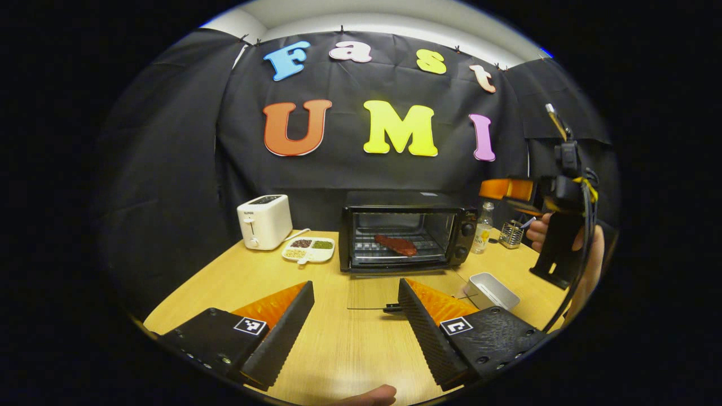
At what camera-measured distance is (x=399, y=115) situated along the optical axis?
26.08 inches

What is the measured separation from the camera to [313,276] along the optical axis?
0.40m

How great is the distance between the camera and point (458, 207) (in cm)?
36.8

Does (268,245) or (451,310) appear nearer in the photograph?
(451,310)

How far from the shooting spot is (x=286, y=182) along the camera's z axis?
0.68m

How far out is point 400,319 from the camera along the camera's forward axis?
0.27 m

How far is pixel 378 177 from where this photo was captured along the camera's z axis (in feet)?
2.29

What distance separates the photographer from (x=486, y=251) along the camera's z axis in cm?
48.3

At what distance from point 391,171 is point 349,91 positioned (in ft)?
1.45

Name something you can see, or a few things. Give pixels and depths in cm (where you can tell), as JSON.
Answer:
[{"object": "empty white tray", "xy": [492, 290], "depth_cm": 28.7}, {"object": "white toaster", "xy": [264, 220], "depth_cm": 46.3}, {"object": "bottle", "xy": [484, 229], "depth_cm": 44.7}, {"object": "glass holder", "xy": [511, 234]}, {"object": "black electric oven", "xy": [406, 237]}, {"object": "divided dish", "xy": [308, 249], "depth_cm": 49.7}]

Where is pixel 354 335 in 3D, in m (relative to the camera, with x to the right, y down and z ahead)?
(-0.007, 0.245, 0.231)

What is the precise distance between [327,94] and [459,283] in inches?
34.93

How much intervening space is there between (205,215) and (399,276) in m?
0.76

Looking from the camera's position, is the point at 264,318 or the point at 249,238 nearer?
the point at 264,318

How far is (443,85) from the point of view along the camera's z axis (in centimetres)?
62.5

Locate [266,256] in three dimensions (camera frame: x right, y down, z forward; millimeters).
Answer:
(-272, 165, 464)

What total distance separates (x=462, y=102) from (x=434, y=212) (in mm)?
757
